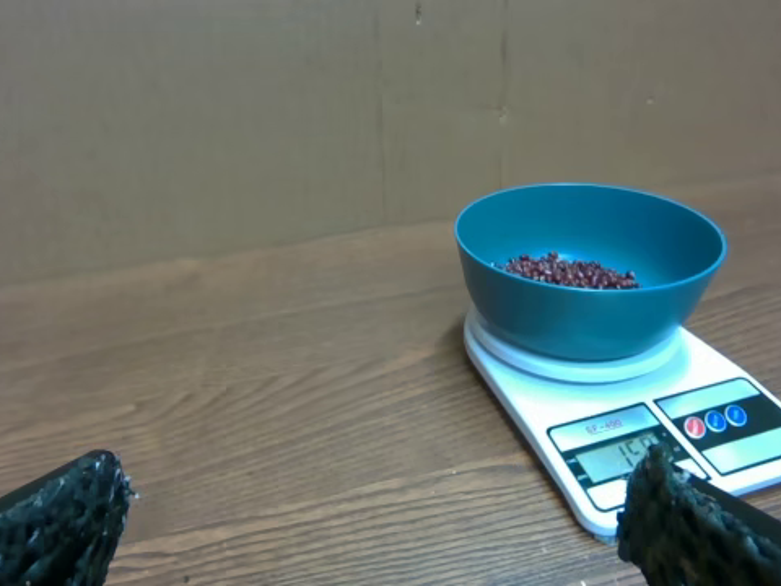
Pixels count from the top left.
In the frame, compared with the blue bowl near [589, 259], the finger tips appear lower.
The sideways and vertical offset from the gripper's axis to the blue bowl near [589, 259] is 16 centimetres right and 9 centimetres down.
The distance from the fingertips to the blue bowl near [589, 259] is 37 centimetres.
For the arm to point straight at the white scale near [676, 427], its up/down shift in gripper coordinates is 13 centimetres down.
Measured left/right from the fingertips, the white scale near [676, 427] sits 17 centimetres right.
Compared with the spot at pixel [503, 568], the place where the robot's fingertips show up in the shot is higher.
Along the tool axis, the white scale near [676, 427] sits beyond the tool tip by 17 centimetres.
